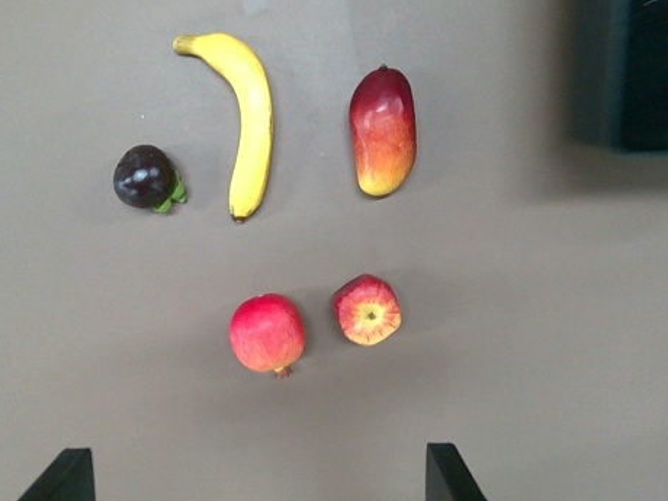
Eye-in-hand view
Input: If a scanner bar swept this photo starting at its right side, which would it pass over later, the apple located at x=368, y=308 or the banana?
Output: the banana
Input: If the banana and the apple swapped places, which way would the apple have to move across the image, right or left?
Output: left
